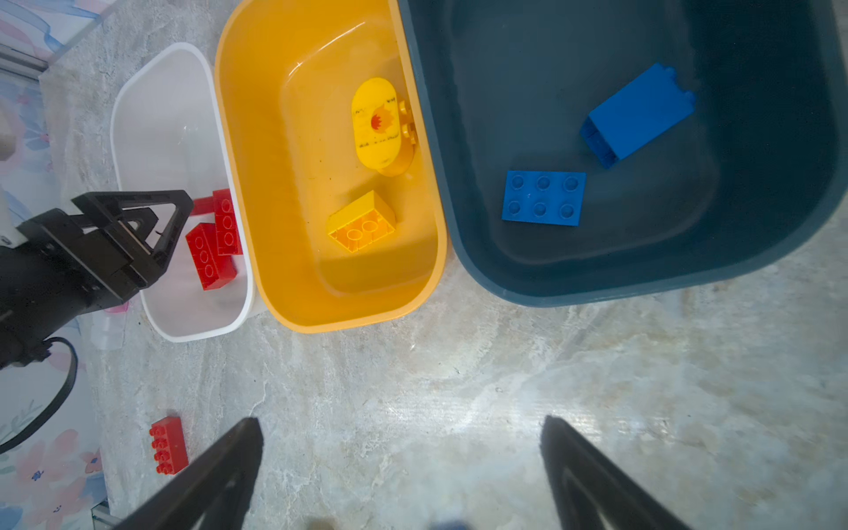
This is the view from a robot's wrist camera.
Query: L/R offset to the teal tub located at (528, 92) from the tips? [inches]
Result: Right 3.7 inches
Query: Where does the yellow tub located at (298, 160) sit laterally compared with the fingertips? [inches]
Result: Left 3.9 inches
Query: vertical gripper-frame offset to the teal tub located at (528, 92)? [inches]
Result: Up 3.8 inches
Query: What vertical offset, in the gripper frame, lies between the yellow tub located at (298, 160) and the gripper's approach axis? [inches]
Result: Up 1.7 inches
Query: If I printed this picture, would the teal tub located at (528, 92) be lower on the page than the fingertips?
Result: No
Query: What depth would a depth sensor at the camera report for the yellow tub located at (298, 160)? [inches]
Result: About 11.5 inches
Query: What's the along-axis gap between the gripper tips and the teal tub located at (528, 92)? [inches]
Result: About 7.0 inches
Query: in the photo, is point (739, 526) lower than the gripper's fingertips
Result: Yes
